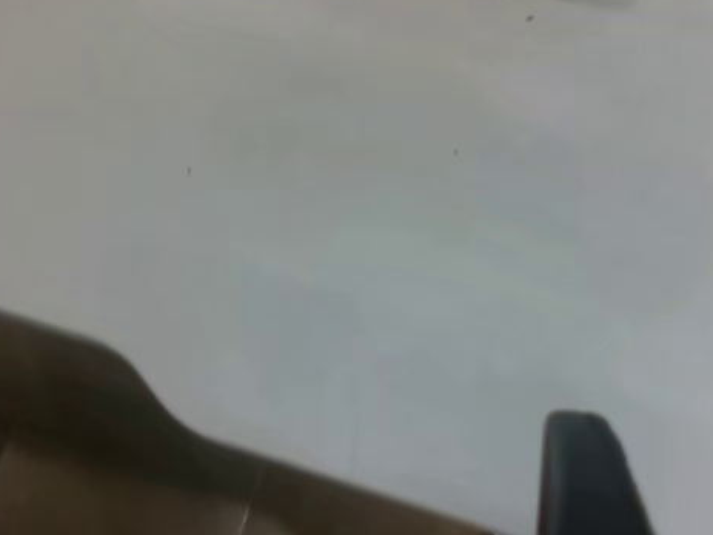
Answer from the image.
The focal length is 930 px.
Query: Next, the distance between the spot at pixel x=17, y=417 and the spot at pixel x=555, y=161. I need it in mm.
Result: 1105
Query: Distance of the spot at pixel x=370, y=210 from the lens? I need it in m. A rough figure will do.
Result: 0.44
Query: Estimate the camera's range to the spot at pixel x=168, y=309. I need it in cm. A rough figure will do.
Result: 42
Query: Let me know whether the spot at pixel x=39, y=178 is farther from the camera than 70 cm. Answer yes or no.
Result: No
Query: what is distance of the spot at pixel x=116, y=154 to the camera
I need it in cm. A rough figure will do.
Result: 45
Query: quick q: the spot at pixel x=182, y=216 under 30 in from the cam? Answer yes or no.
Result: Yes
